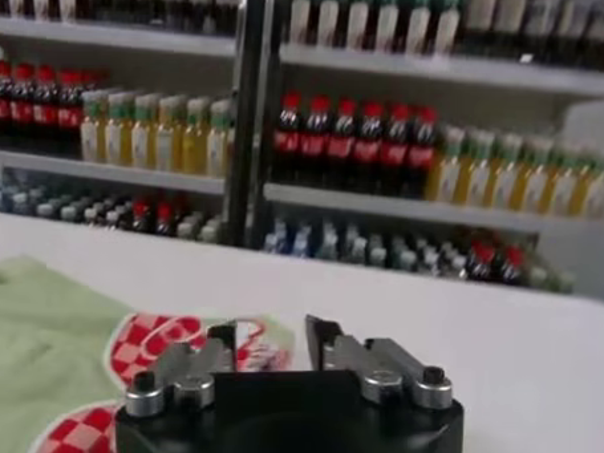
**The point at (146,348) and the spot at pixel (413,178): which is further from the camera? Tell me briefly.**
The spot at pixel (413,178) sits farther back.

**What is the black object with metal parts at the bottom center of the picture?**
It is the gripper, with its two jaws pointing forward.

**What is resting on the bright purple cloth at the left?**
The cloth at the left is pale green rather than purple, and it has red-and-white checked patches on it.

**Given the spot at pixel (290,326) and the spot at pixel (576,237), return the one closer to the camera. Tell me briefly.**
Should be the spot at pixel (290,326).

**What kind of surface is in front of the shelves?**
It is a plain white, flat surface like a tabletop.

